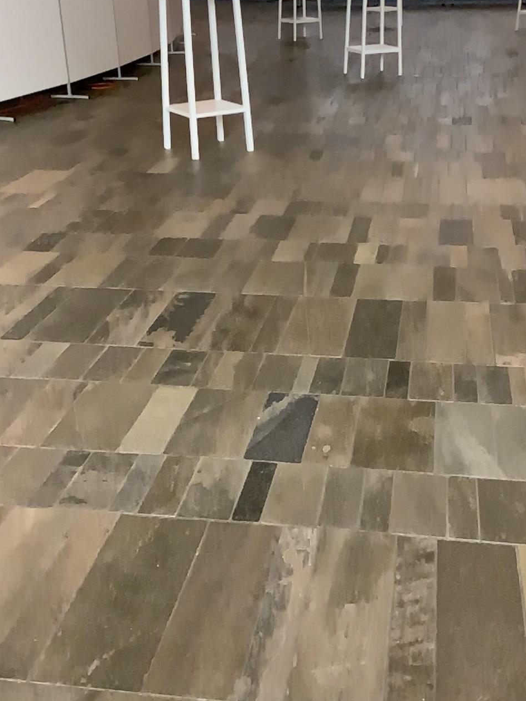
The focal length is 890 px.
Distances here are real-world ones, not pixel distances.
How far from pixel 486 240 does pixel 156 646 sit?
9.99 feet

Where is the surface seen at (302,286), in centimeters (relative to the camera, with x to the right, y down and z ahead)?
(18, -29, 396)

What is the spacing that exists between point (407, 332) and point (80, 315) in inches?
53.3

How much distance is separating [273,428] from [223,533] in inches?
21.6

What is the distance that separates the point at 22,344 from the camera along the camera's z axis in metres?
3.49

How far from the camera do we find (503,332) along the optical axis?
3.45 metres

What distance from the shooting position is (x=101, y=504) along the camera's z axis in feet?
8.23

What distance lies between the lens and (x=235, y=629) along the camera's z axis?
6.67ft

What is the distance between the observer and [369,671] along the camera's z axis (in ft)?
6.22

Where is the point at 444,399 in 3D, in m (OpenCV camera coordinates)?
(0.62, 0.17, 2.98)

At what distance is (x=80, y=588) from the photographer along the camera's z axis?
219 cm

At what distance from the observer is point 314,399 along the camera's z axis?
3012 millimetres

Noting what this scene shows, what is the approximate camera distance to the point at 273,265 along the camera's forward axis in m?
4.20

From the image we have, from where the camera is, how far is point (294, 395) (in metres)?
3.04

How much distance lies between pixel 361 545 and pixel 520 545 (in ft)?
1.33

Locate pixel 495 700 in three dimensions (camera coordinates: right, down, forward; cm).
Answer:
(47, 71, 180)
